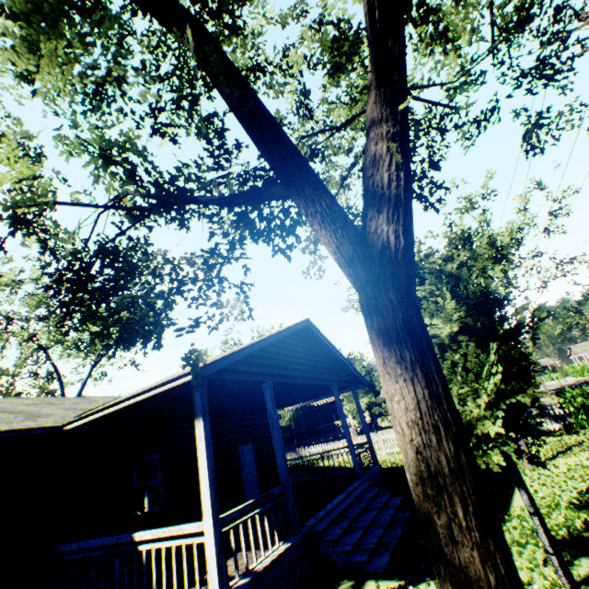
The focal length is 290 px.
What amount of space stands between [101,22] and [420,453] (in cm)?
312

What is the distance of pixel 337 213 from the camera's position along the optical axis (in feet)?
3.78

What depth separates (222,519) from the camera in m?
5.16

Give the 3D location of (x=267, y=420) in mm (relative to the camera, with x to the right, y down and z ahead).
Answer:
(-1439, 6658, 15609)

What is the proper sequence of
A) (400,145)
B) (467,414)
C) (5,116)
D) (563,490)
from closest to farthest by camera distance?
(400,145) → (5,116) → (467,414) → (563,490)

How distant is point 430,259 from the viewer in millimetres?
6102

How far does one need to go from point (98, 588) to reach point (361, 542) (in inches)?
243

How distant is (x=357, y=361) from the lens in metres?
22.5

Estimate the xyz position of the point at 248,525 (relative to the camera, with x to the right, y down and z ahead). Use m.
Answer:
(-1.38, 6.88, 8.76)

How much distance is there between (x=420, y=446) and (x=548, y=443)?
60.2 ft

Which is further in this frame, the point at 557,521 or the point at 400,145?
the point at 557,521

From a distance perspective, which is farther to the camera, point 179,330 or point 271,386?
point 271,386

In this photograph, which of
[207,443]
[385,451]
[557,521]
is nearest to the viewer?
[207,443]

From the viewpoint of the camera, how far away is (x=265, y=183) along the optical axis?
1.51m

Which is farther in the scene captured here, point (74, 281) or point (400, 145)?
point (74, 281)

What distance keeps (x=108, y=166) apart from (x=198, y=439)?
5.52 metres

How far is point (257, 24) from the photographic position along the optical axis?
286cm

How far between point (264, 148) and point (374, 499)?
39.9 ft

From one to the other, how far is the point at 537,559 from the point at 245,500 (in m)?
10.0

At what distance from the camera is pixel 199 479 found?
422 inches

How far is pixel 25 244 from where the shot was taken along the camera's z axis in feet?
7.16

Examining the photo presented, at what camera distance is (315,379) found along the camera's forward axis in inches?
422

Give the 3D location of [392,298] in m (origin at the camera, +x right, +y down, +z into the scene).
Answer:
(0.34, 0.01, 1.02)
